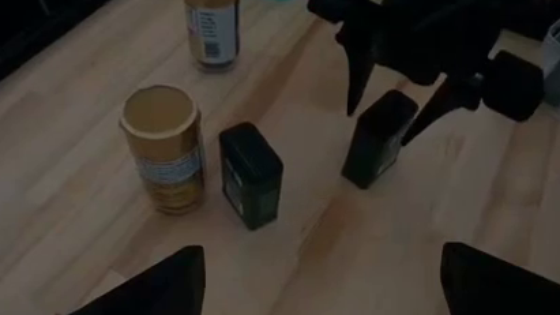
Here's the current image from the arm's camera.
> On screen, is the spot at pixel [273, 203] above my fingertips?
Yep.
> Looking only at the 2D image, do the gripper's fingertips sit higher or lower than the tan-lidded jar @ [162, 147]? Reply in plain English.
In the 2D image, the gripper's fingertips appear lower than the tan-lidded jar @ [162, 147].
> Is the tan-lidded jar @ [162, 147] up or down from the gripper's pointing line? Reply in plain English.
To aim directly at the tan-lidded jar @ [162, 147], the end effector must shift, in its own frame, down.
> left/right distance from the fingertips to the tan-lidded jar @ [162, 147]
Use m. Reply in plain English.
In the left-right direction, the tan-lidded jar @ [162, 147] is displaced from the claw by 0.101 meters to the left.
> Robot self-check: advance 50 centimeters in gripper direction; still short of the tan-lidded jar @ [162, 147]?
Nope.
